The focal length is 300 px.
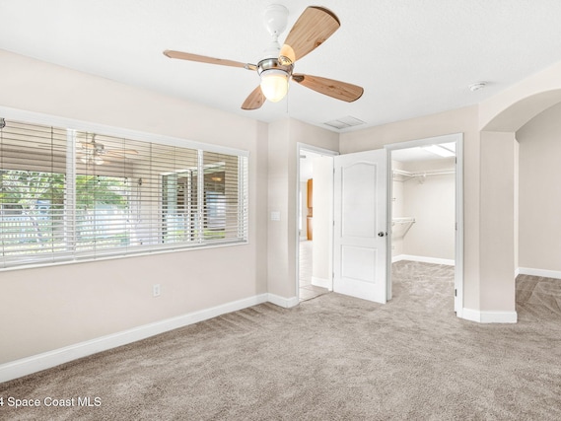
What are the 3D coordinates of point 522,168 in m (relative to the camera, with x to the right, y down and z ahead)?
(4.58, -0.80, 5.56)

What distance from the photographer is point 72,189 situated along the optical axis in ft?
8.54

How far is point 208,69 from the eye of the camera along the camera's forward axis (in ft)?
8.46

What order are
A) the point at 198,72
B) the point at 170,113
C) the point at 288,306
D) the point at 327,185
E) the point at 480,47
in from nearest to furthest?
1. the point at 480,47
2. the point at 198,72
3. the point at 170,113
4. the point at 288,306
5. the point at 327,185

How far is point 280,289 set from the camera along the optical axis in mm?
4004

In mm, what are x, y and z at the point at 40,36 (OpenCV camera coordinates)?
(-1707, -1237, 2120)

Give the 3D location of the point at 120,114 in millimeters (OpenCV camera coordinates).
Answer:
(-1545, -926, 2873)

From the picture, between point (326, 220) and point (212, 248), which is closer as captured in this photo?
point (212, 248)

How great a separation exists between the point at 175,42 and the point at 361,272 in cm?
358

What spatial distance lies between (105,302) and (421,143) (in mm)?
4024

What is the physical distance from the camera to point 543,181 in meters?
5.32

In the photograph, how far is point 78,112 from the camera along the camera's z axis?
263 centimetres

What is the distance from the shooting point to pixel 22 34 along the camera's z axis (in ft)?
6.83

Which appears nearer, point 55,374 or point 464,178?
point 55,374

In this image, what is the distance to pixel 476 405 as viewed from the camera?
1955mm

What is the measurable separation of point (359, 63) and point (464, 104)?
5.66 feet

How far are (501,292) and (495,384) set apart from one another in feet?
5.03

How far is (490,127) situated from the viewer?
3.28 metres

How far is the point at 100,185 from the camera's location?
2.76 meters

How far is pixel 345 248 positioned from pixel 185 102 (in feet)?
9.69

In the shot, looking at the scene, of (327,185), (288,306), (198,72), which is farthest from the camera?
(327,185)

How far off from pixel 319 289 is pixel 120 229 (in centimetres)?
310

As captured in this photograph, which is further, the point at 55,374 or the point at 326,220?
the point at 326,220
